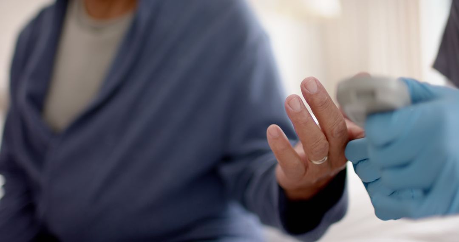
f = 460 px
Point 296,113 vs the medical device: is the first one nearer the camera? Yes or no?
no

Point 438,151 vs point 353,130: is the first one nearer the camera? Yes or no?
yes

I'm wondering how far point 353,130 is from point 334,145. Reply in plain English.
A straight line from point 334,145 to point 353,130 would be 30 mm long.

